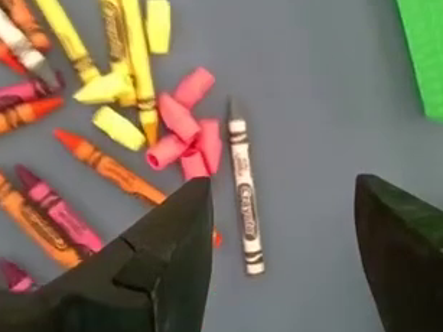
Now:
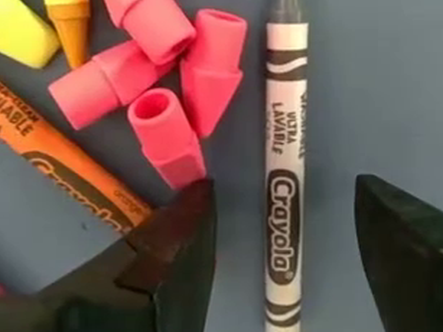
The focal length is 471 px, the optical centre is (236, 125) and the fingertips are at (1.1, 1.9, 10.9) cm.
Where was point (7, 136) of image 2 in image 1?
[124, 186]
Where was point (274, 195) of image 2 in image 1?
[242, 196]
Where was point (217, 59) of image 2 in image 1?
[211, 137]
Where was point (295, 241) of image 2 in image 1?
[254, 217]
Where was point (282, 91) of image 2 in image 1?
[238, 149]
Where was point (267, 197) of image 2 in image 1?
[238, 197]
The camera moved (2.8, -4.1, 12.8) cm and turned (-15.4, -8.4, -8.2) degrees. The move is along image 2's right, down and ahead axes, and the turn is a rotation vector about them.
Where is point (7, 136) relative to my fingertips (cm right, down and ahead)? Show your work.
Same point in image 1: (124, 186)
Lens distortion: small
Corrected for the turn = (124, 186) rotated by (15.4, 8.4, 8.2) degrees = (196, 47)
Shift in x = 196 - 7 = 189 px
Pixels from centre = 196 - 236 = -40 px
Depth = (focal length * move right - pixels from centre * move ahead) / shift = (471 * 2.8 - (-40) * 12.8) / 189 = (1318.8 - (-512)) / 189 = 1830.8 / 189 = 9.7 cm
Right of the camera = (x - centre x) * depth / focal length = (7 - 236) * 9.7 / 471 = -4.7 cm
Down from the camera = (y - centre y) * depth / focal length = (136 - 125) * 9.7 / 471 = 0.2 cm
From the fingertips = (right, down, depth) - fingertips = (-4.7, 0.2, 9.7) - (1.1, 1.9, 10.9) = (-5.8, -1.7, -1.2) cm
Between the fingers? no
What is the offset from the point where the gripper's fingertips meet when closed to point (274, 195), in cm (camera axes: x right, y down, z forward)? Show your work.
Same point in image 1: (242, 196)
Lens distortion: small
Corrected for the turn = (242, 196) rotated by (15.4, 8.4, 8.2) degrees = (311, 74)
Shift in y = 74 - 195 = -121 px
Pixels from centre = 74 - 125 = -51 px
Depth = (focal length * move down - pixels from centre * move ahead) / shift = (471 * (-4.1) - (-51) * 12.8) / (-121) = (-1931.1 - (-652.8)) / (-121) = -1278.3 / (-121) = 10.6 cm
Right of the camera = (x - centre x) * depth / focal length = (274 - 236) * 10.6 / 471 = 0.9 cm
Down from the camera = (y - centre y) * depth / focal length = (195 - 125) * 10.6 / 471 = 1.6 cm
From the fingertips = (right, down, depth) - fingertips = (0.9, 1.6, 10.6) - (1.1, 1.9, 10.9) = (-0.2, -0.3, -0.3) cm
Between the fingers? yes
